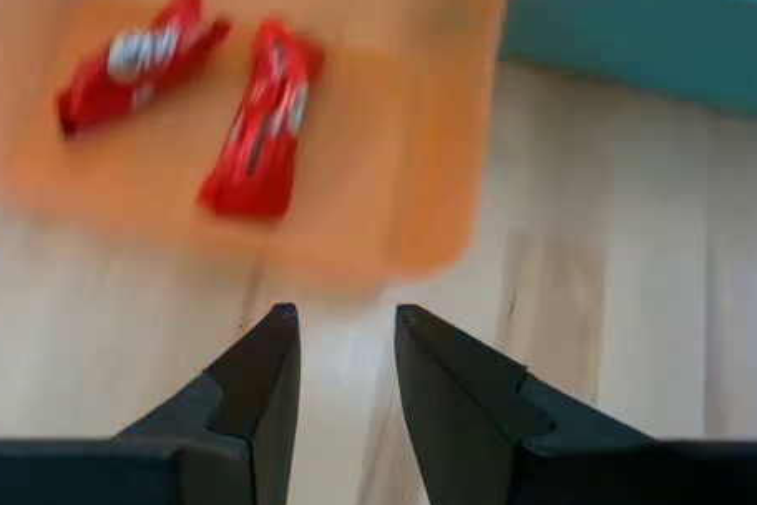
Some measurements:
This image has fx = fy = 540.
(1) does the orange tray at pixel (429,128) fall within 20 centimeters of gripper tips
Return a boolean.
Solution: True
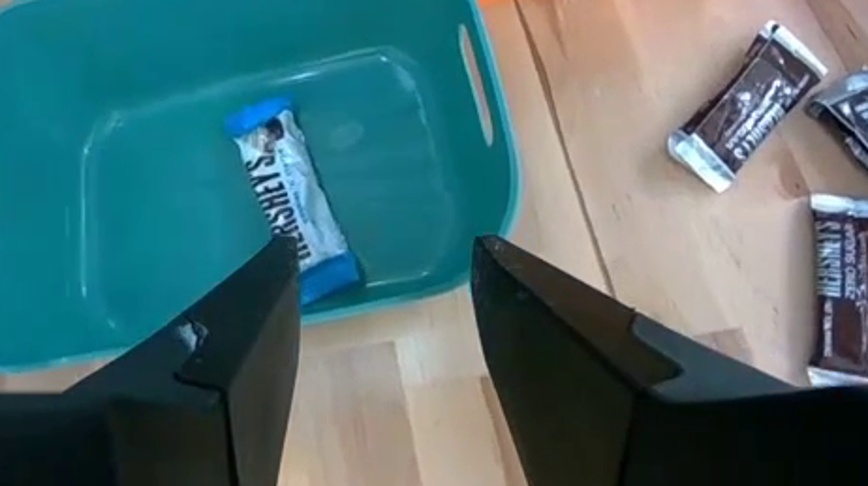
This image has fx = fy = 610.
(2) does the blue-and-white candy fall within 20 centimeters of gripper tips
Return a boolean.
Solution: True
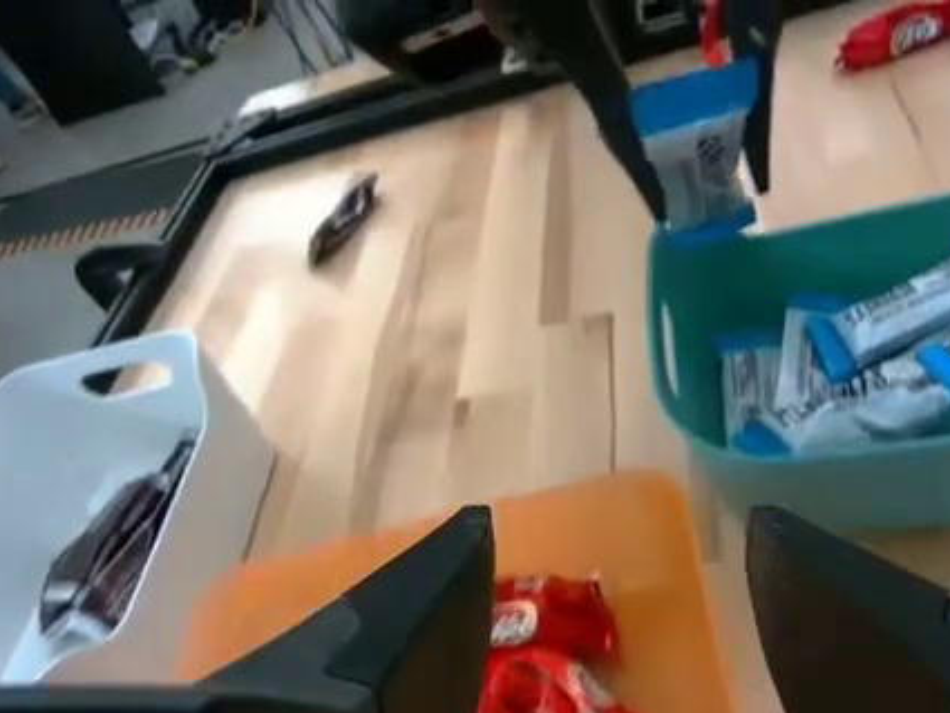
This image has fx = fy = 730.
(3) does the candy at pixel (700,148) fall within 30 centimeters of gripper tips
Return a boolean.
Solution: True
